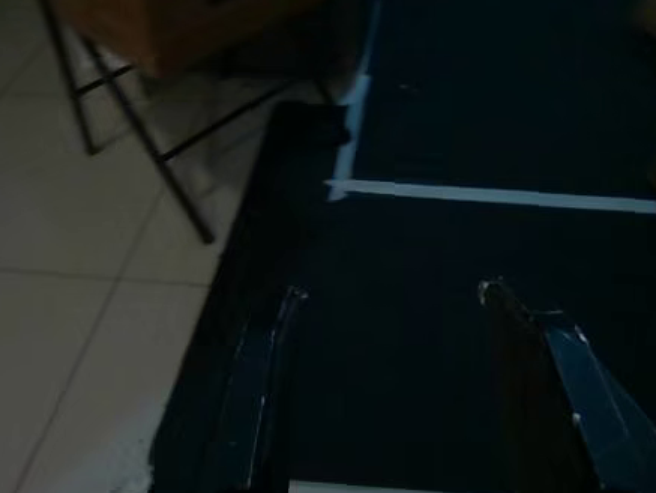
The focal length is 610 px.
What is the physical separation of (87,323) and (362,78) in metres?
0.790

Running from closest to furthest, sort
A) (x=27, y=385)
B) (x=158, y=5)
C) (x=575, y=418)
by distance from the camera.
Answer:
(x=575, y=418) < (x=158, y=5) < (x=27, y=385)

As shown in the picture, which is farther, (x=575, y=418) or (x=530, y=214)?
(x=530, y=214)

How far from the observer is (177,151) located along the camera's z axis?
1.037 metres

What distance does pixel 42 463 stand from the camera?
2.841 feet

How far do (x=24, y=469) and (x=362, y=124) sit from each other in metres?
0.850

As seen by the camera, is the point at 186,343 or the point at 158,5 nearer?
the point at 158,5

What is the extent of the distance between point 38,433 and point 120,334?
6.99 inches

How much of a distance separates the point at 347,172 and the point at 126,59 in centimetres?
48.5

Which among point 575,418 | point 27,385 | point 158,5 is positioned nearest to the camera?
point 575,418

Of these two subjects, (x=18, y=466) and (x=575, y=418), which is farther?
(x=18, y=466)

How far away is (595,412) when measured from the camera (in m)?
0.069

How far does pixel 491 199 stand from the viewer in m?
1.095

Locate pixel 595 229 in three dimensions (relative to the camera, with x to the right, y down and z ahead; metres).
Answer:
(0.456, -0.029, 1.027)

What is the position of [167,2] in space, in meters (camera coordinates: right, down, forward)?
(-0.192, -0.294, 0.734)

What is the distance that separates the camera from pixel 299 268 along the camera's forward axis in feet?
3.385

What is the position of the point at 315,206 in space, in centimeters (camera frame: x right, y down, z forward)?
(-2.0, -7.3, 112.4)

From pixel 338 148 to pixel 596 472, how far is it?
1.188 meters

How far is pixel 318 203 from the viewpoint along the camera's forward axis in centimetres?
113.0

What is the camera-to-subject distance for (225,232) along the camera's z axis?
1.104m

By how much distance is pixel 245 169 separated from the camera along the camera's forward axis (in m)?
1.215

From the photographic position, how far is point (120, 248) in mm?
1107

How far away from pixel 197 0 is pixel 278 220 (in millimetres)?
440
